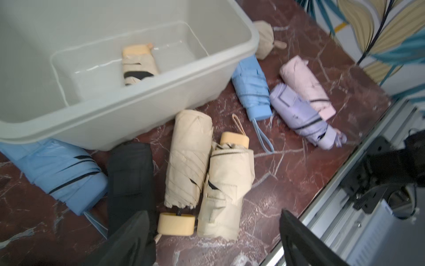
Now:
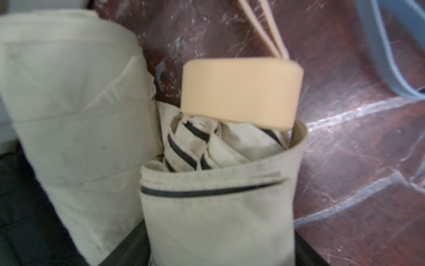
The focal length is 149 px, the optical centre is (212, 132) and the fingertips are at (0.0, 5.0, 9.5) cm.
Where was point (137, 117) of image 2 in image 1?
[210, 141]
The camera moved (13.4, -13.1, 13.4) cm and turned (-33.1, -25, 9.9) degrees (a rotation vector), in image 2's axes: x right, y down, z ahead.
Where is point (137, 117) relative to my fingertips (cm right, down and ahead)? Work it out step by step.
Match in image 1: (210, 141)
Lens distortion: small
Corrected for the turn = (210, 141) rotated by (33.1, 25, -9.9) degrees = (279, 35)
Shift in x = 279 - 137 = 142 px
Pixels from centre = 279 - 212 = 67 px
Depth = (focal length * move right - pixels from centre * move ahead) / shift = (149 * 13.4 - 67 * 13.4) / 142 = (1996.6 - 897.8) / 142 = 1098.8 / 142 = 7.7 cm
Right of the camera = (x - centre x) * depth / focal length = (137 - 212) * 7.7 / 149 = -3.9 cm
Down from the camera = (y - centre y) * depth / focal length = (117 - 132) * 7.7 / 149 = -0.8 cm
From the fingertips = (right, down, depth) - fingertips = (-3.9, -0.8, 7.7) - (0.0, 5.0, 9.5) = (-3.9, -5.8, -1.8) cm
Between the fingers? no
